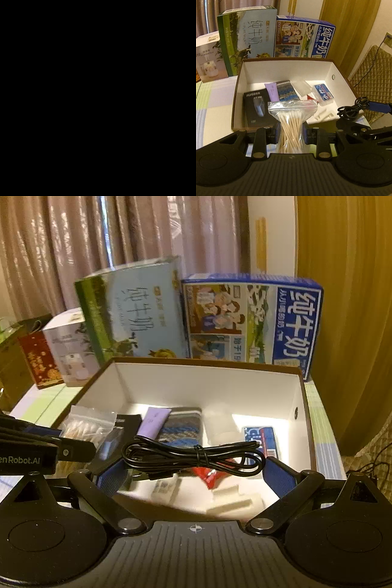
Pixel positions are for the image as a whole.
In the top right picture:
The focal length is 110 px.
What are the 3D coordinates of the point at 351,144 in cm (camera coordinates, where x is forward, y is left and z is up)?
(6.7, -4.0, -3.3)

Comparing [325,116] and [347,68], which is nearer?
[325,116]

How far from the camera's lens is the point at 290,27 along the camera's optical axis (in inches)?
15.28

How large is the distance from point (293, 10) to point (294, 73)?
0.63 meters

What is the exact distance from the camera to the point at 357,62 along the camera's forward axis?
0.85m

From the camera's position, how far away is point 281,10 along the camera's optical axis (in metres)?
0.92

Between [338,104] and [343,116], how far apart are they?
0.27 meters

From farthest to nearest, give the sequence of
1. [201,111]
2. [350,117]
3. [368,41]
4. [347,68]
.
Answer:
[347,68] > [368,41] > [201,111] > [350,117]

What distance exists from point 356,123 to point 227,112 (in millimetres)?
366

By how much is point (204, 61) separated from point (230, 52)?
11.8 cm

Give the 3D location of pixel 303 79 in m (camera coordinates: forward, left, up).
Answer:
(0.464, -0.041, 0.078)

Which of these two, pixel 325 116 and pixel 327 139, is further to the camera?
pixel 325 116

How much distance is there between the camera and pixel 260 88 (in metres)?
0.41

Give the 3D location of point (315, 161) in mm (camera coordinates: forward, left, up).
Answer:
(56, -12, -36)

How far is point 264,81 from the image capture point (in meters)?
0.43

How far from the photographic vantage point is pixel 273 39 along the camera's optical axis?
376 mm

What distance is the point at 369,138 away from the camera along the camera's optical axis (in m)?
0.10

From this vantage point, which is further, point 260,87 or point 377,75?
point 377,75

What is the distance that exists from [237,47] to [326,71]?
1.195 ft

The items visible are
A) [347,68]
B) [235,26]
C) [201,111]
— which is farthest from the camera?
[347,68]

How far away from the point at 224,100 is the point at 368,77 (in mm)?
918

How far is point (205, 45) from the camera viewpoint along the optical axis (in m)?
0.27

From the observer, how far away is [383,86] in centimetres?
60.5
